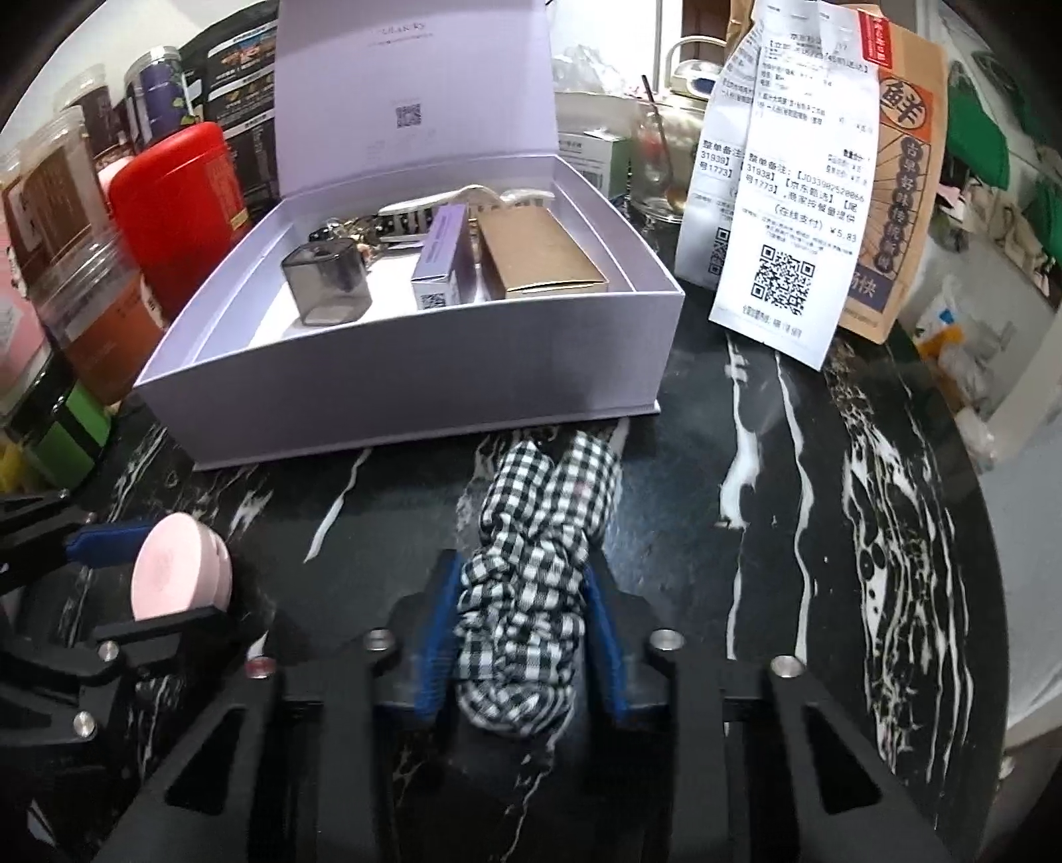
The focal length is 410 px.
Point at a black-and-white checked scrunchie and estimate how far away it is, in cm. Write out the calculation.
Location: (543, 514)
Opposite edges: (465, 565), (579, 590)
Size in pixels = √((579 - 465)² + (590 - 565)²) = 117 px
Actual size ≈ 3.3 cm
Distance = focal length × actual size / size in pixels = 410 × 3.3 / 117 = 11.6 cm
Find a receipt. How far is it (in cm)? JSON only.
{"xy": [802, 205], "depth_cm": 15.4}
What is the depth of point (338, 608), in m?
0.122
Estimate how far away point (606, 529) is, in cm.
13.9
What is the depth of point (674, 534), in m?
0.137
